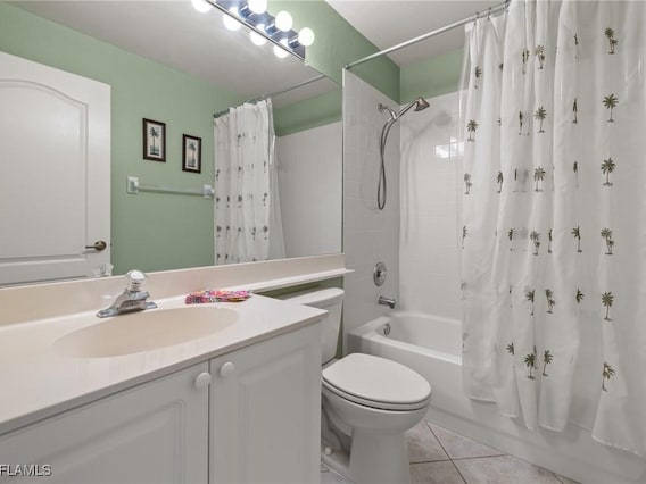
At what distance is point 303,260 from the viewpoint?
164 cm

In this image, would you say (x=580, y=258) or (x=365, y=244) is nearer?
(x=580, y=258)

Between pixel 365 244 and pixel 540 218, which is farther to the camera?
pixel 365 244

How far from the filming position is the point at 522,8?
1.37 metres

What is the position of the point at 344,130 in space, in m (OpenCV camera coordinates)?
(0.13, -0.68, 1.87)

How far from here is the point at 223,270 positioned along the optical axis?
1.28 m

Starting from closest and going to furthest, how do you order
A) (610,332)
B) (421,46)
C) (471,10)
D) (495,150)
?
(610,332) → (495,150) → (471,10) → (421,46)

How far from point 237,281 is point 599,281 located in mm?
1508

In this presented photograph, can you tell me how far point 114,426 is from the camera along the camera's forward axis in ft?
1.77

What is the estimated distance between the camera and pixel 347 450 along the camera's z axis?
150cm

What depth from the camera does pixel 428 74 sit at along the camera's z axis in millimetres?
2280

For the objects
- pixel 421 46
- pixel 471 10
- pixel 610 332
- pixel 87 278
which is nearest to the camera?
pixel 87 278

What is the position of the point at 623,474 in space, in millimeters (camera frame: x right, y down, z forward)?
(1238, 956, 1206)

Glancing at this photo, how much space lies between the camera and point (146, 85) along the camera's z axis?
3.58ft

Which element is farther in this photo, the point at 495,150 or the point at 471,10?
the point at 471,10

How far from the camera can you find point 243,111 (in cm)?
138

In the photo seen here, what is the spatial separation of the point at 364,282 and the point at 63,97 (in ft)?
5.54

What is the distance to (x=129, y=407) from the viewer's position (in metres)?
0.55

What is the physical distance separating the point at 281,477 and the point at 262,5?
1747mm

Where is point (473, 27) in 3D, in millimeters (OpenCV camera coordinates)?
(774, -1097, 1538)

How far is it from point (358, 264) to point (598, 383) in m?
1.29

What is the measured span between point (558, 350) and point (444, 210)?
3.93 feet

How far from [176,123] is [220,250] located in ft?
1.67
